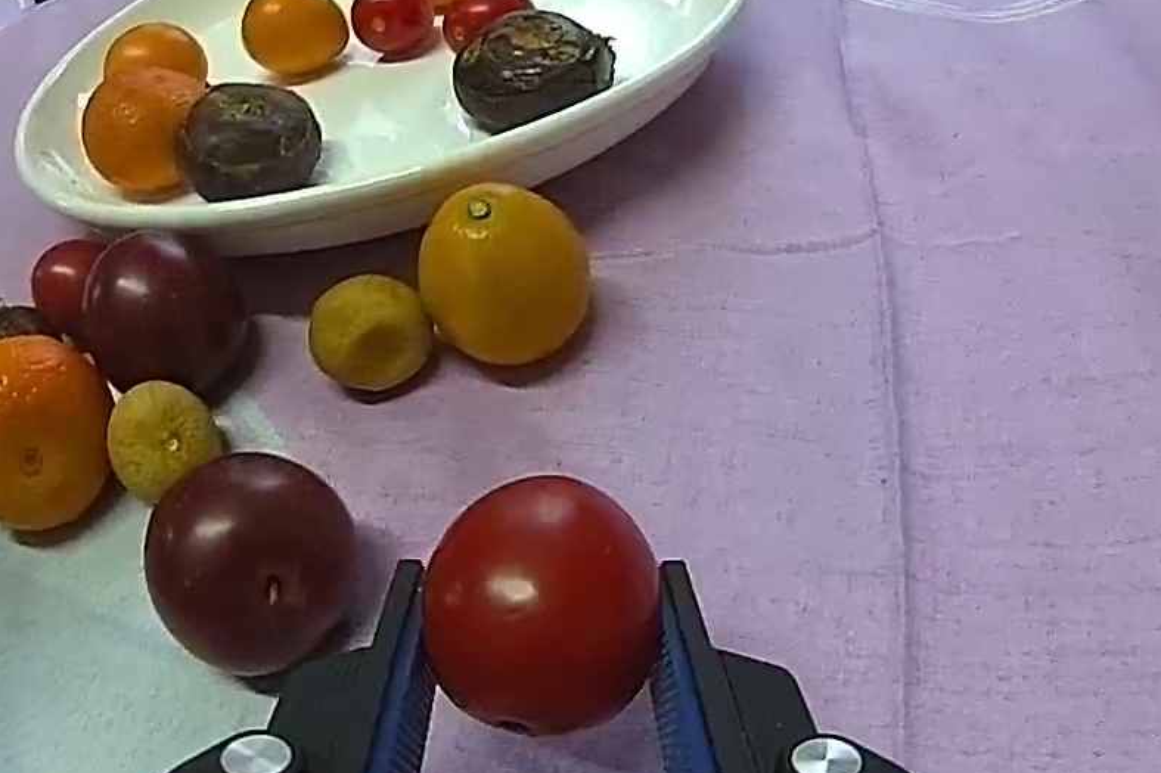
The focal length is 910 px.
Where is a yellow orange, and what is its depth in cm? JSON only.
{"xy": [503, 273], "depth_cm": 18.1}
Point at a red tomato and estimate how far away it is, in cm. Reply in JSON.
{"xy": [540, 602], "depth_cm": 10.0}
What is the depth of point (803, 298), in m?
0.203
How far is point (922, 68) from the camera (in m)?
0.262
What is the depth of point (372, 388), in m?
0.199
